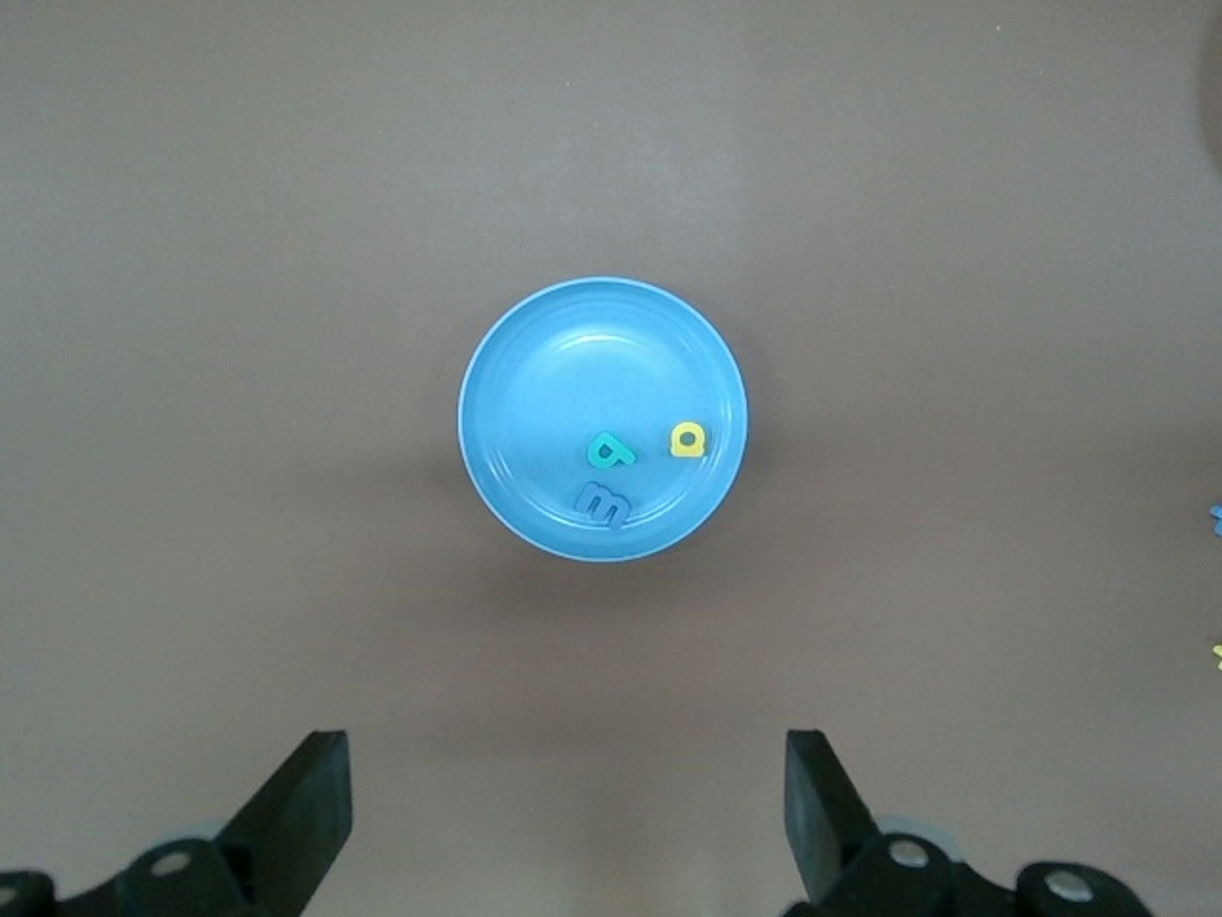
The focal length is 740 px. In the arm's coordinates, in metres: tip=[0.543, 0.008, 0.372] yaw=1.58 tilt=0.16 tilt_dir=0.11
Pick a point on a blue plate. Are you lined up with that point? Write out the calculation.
Blue plate: at (604, 396)
Going straight down, the gripper lands at: (592, 424)
Gap right in the image: about 0.008 m
Gap up in the image: about 0.019 m
Image right, in the arm's axes = (cos(yaw), sin(yaw)) = (cos(1.58), sin(1.58)) = (-0.009, 1.000)
Image up, in the arm's axes = (-sin(yaw), cos(yaw)) = (-1.000, -0.009)
Move = gap right * image right + gap up * image up = 0.008 * (-0.009, 1.000) + 0.019 * (-1.000, -0.009) = (-0.019, 0.008) m
Goal = tip + move = (0.543, 0.008) + (-0.019, 0.008) = (0.524, 0.016) m
Distance to move = sqrt((-0.019)^2 + 0.008^2) = 0.021 m
Lined up (within 0.02 m)? 0.021 >= 0.02, so no
